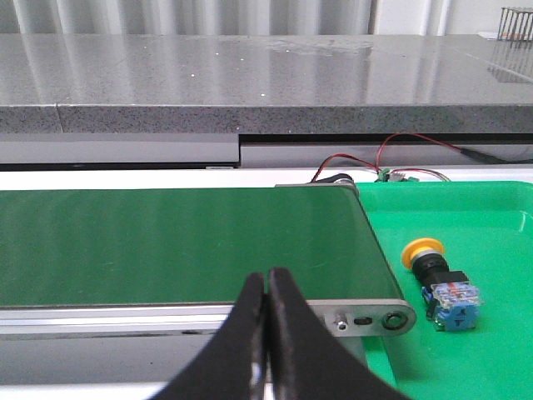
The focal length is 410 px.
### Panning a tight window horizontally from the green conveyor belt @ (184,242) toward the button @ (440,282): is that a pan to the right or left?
right

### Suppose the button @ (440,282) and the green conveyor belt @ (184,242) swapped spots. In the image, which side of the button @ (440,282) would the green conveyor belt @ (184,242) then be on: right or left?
right

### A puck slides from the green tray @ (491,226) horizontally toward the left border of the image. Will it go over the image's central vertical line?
yes

